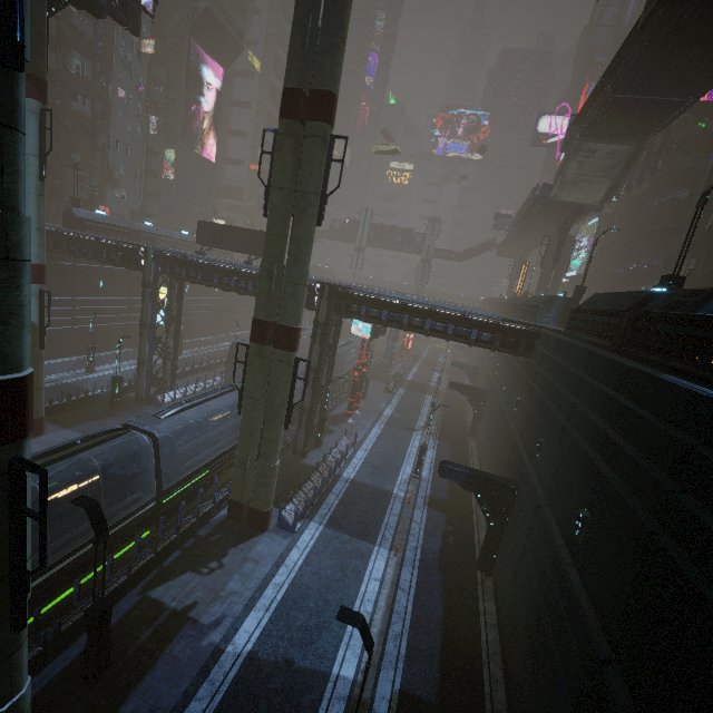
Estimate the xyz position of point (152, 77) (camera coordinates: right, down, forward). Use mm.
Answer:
(-29389, -40119, 51250)

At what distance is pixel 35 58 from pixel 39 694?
2564 cm

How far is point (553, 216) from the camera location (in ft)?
127

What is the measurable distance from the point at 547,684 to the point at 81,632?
1409cm

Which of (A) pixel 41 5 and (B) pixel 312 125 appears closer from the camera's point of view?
(B) pixel 312 125

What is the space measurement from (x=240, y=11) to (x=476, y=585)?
3114 inches

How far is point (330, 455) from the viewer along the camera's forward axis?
24.5 meters

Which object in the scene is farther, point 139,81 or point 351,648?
point 139,81

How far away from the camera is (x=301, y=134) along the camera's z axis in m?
14.3

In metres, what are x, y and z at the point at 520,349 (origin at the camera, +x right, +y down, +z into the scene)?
(9.13, -0.40, 19.80)

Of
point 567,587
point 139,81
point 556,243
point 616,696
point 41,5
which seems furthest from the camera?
point 139,81

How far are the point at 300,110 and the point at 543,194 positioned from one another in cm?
2885

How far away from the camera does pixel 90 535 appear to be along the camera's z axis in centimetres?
1246

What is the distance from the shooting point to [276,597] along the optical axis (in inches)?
555

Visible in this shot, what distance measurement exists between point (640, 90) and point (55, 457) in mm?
33521

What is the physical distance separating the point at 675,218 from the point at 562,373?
96.9 feet

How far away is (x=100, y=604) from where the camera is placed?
1007cm

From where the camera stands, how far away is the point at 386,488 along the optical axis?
23.1 metres

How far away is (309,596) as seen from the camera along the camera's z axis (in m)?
14.4

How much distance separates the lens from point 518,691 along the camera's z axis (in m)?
11.6

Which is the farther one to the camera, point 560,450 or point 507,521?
point 507,521

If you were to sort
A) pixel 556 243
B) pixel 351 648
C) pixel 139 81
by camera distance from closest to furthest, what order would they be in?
1. pixel 351 648
2. pixel 556 243
3. pixel 139 81

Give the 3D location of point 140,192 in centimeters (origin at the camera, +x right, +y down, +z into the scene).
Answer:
(-3263, -2488, 5397)
